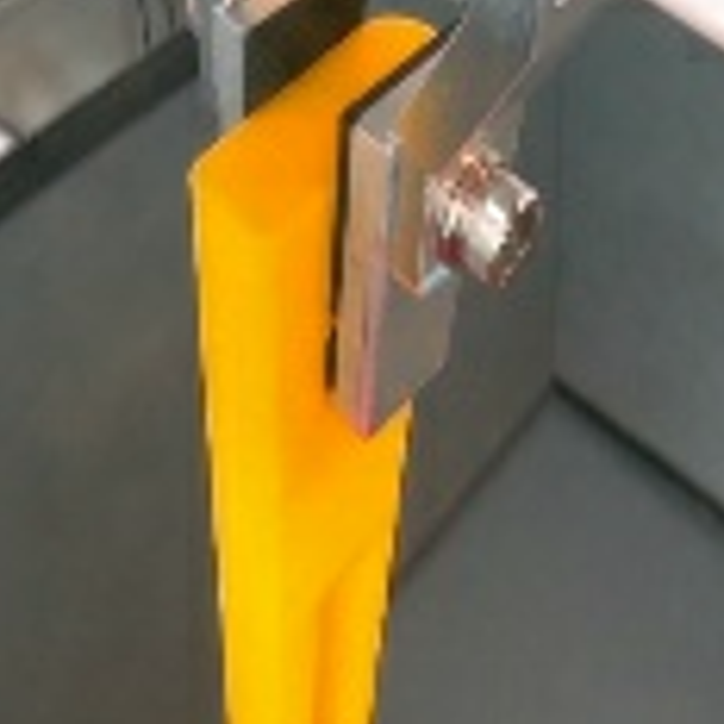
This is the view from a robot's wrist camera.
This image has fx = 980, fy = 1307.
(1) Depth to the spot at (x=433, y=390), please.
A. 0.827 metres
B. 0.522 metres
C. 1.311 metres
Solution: B.
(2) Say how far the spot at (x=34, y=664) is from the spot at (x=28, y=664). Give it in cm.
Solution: 0.3 centimetres.
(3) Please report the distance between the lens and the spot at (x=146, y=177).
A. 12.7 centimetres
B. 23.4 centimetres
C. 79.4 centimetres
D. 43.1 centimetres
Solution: D.
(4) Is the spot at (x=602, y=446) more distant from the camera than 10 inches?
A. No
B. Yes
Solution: B.
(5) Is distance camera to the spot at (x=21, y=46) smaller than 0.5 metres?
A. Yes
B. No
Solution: B.
